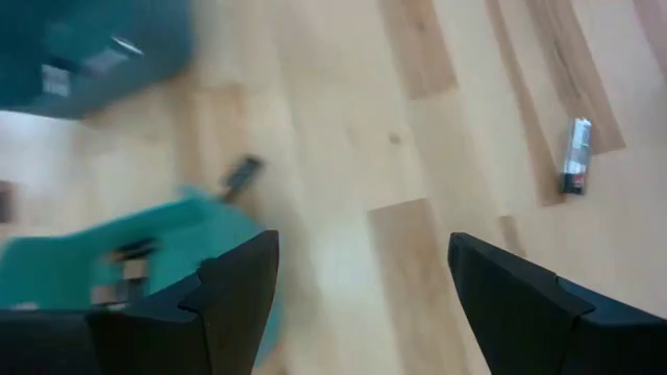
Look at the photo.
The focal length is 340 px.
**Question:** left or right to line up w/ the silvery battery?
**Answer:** right

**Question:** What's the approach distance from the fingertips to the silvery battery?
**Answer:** around 0.120 m

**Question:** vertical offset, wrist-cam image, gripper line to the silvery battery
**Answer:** 0.003 m up

